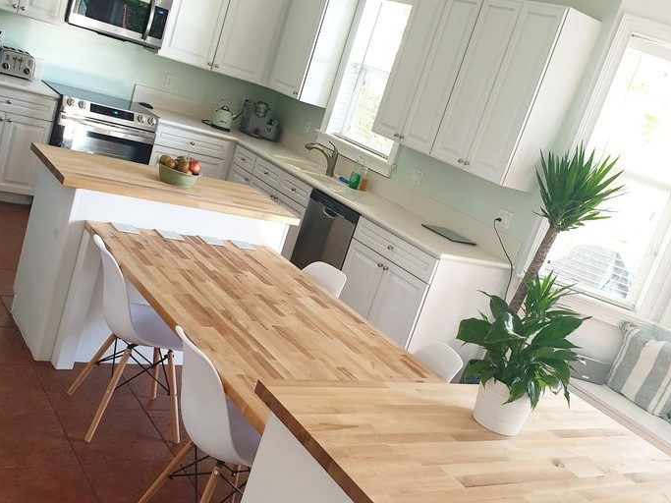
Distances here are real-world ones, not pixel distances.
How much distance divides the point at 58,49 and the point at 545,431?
17.3 ft

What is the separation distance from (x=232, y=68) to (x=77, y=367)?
3755 mm

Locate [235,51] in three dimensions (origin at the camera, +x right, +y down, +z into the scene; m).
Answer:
(-0.88, -1.76, 6.53)

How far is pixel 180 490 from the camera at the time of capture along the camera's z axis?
9.29 feet

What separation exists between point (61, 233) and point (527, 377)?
231 centimetres

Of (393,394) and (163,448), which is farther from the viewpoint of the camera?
(163,448)

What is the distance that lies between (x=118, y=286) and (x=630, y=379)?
2850 mm

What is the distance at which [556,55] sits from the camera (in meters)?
4.27

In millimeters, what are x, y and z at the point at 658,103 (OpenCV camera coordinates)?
(1835, -839, 4259)

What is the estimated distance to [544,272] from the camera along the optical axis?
457cm

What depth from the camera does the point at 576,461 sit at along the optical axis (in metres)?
2.03

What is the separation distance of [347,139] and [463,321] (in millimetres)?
4282

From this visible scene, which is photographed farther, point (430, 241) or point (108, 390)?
point (430, 241)

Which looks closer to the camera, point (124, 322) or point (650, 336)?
point (124, 322)

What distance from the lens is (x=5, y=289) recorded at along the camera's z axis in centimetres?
418

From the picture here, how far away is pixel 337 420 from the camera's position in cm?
178

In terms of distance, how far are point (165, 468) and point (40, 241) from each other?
1426 mm

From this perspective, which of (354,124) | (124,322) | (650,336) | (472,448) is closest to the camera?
(472,448)

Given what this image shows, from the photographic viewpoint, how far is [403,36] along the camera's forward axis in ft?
17.1

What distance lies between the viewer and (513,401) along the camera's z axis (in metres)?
1.98

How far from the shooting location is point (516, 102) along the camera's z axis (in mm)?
4388

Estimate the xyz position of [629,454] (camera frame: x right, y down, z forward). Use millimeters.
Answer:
(867, 599, 2212)

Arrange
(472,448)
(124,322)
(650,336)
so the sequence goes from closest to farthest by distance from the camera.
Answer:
(472,448)
(124,322)
(650,336)
